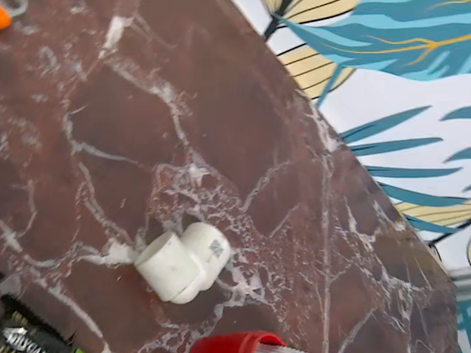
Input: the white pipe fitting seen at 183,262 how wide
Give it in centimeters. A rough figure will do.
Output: 6 cm
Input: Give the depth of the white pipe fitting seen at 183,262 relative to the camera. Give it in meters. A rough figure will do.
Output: 0.29 m
